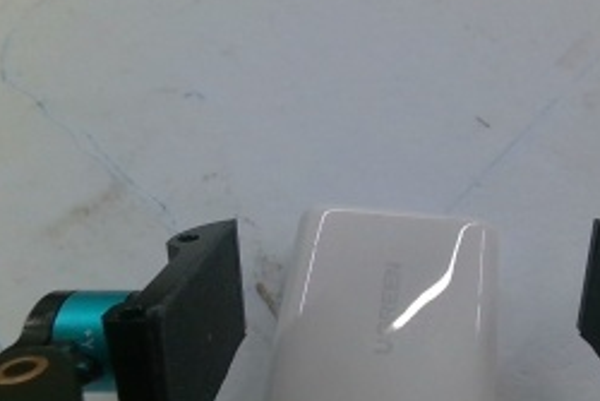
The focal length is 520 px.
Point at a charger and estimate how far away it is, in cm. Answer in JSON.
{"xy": [382, 363], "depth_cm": 10.3}
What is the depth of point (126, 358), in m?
0.071
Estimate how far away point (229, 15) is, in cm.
19.2
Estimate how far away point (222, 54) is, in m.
0.183
